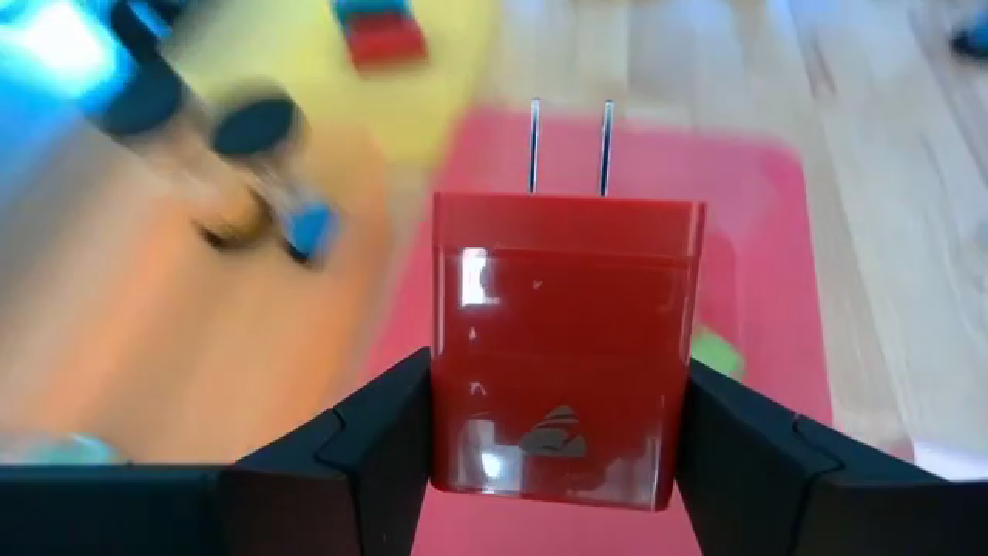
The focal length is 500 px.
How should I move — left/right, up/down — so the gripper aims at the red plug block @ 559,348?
right by 0.0 cm and up by 1.6 cm
